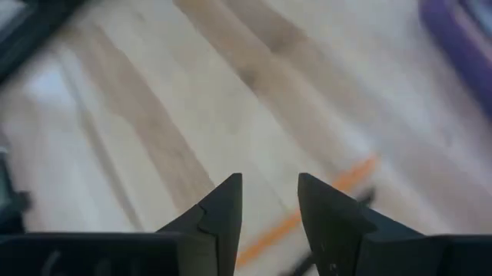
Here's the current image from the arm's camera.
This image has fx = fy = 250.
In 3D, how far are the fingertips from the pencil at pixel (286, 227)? 13.0 cm
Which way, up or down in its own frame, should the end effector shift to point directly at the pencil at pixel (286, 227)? down
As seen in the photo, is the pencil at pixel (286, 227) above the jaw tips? no
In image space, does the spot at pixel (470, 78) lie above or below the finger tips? above
